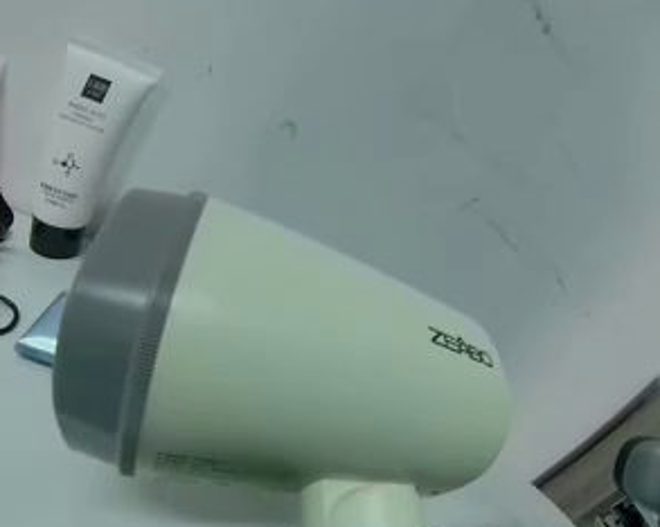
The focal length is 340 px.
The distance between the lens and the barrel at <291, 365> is 0.064 metres.
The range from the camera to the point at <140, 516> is 0.093 metres.
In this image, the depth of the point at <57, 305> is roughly 0.143 metres.
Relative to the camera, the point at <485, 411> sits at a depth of 0.078 metres.
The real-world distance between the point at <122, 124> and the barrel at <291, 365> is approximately 0.178 metres.
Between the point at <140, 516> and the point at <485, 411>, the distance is 0.127 metres.
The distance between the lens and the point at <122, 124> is 0.173 metres.
